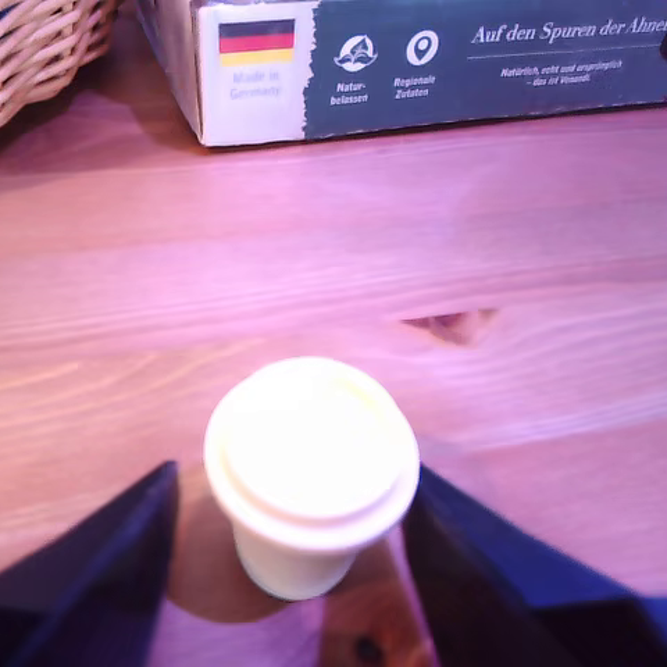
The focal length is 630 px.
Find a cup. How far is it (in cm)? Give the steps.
Position in the image: (313, 452)
Endpoints: (227, 393), (374, 540)
Apparent size = √((374 - 227)² + (540 - 393)²) = 208 px
True size ≈ 3.5 cm
Depth = focal length · true size / apparent size = 630 · 3.5 / 208 = 10.6 cm
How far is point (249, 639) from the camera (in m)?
0.126
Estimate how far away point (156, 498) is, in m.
0.113
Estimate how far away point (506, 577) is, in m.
0.083
